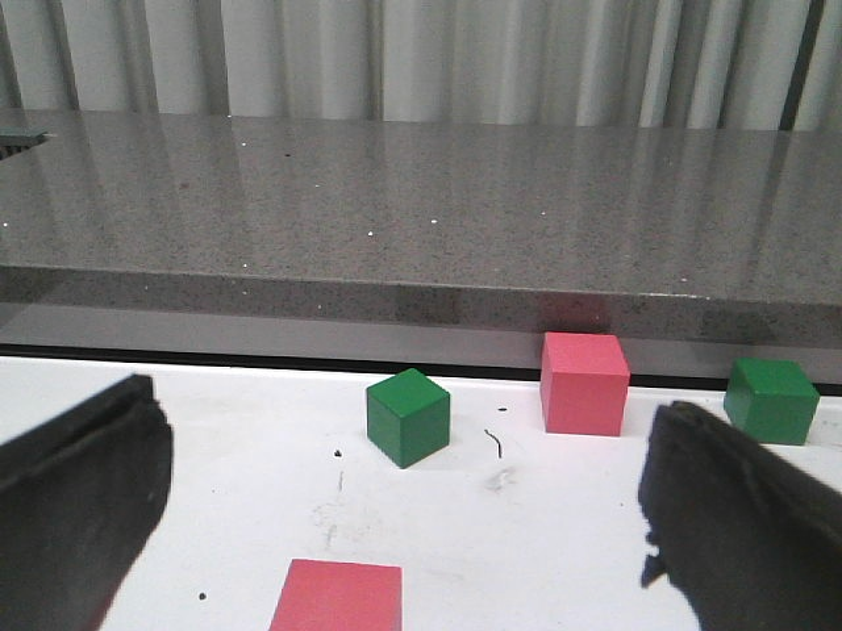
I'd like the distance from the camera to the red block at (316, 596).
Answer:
about 12.7 inches
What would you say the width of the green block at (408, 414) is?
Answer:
about 2.9 inches
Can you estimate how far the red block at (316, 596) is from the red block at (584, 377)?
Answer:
about 10.4 inches
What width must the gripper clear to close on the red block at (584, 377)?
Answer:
about 2.6 inches
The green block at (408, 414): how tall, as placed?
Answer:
about 2.0 inches
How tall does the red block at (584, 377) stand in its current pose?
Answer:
about 2.4 inches
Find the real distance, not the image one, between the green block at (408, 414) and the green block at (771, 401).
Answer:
about 11.0 inches
